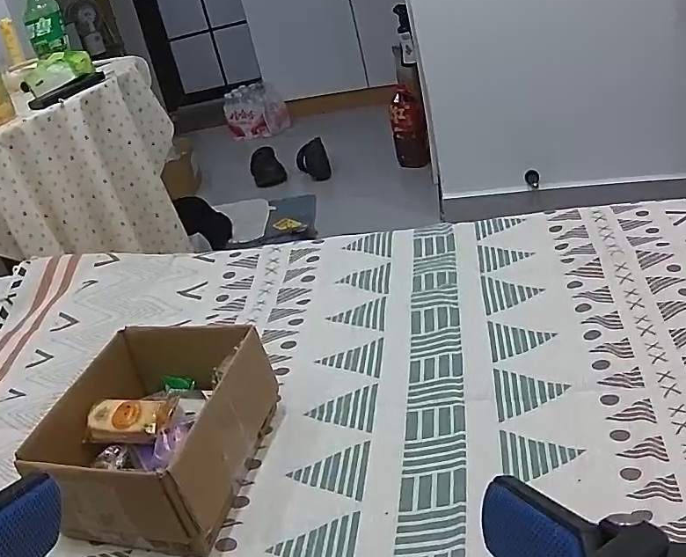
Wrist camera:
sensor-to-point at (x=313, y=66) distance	2.94 meters.
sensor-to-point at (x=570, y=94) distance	1.67 meters.
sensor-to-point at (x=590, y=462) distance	0.50 meters.
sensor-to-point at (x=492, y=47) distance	1.64 meters.
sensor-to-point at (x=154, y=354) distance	0.63 meters.
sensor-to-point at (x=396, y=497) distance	0.51 meters.
